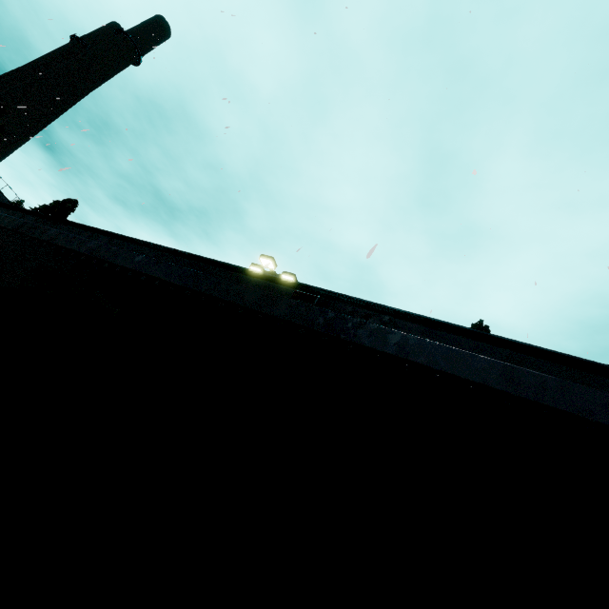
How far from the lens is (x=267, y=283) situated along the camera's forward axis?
153 centimetres

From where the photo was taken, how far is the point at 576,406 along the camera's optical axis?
94 cm

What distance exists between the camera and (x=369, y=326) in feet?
4.03

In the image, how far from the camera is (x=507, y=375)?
1.03 m

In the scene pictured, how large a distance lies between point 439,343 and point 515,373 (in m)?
0.25

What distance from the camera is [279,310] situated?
136 centimetres

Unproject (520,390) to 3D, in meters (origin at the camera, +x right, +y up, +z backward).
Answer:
(0.70, -0.28, -1.00)

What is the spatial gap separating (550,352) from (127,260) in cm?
205

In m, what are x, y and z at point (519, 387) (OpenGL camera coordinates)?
(0.70, -0.27, -1.00)

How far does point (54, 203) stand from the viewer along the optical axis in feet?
119

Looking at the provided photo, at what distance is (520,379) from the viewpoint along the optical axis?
1.01 m

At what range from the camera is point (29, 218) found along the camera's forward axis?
2.36 meters

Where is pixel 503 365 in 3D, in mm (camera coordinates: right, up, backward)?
(685, -211, -1047)

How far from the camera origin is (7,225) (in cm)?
228
